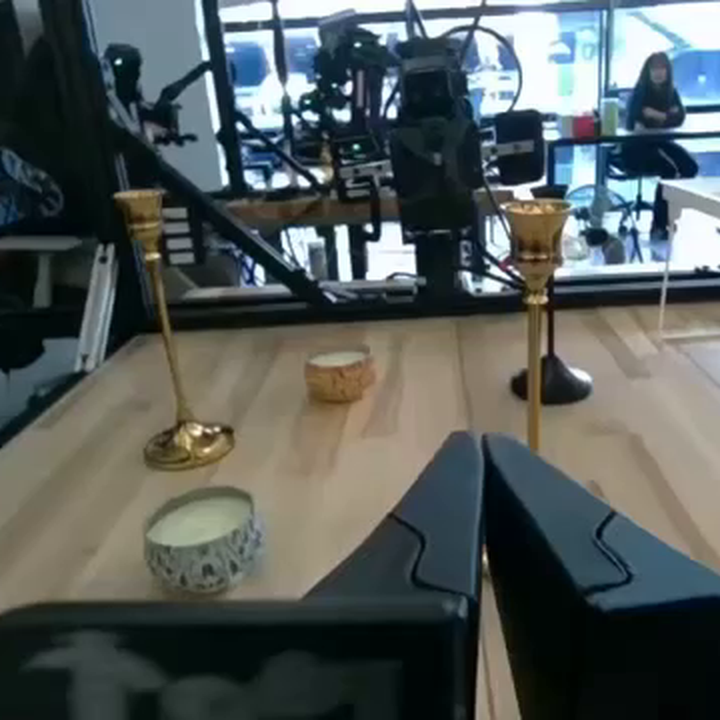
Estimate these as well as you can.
- Is the end effector offset to the left relative to the tall gold stemmed holder located at 539,217?
- yes
- If the robot picked up the tall gold stemmed holder located at 539,217, which way would it have to carry it in the image to reach the black holder located at 565,381, down or up?
- down
- How does the tall gold stemmed holder located at 539,217 compare with the black holder located at 565,381 in distance from the camera? Answer farther or closer.
- closer
